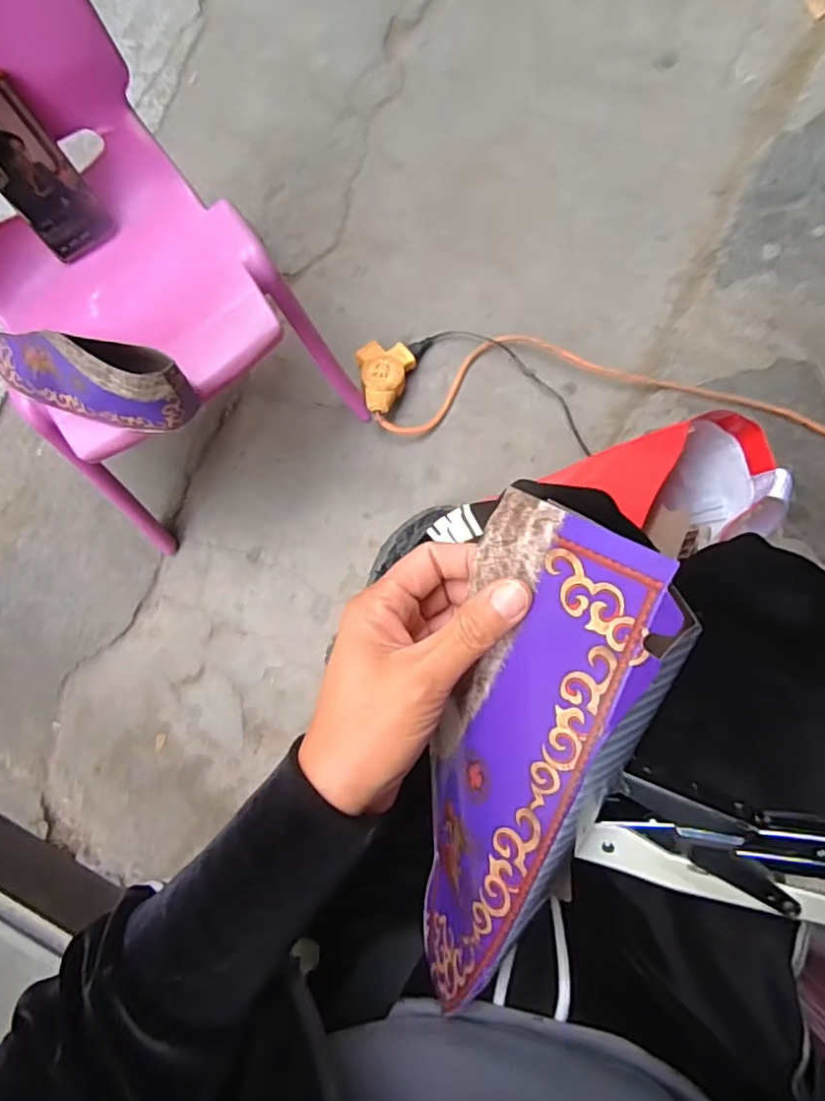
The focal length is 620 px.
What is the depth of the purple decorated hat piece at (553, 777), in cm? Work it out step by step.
Edge pixels: (660, 552), (445, 1012)
True size ≈ 22.9 cm
Apparent size = sqrt((660 - 445)^2 + (1012 - 552)^2) = 508 px
Depth = focal length * true size / apparent size = 620 * 22.9 / 508 = 27.9 cm
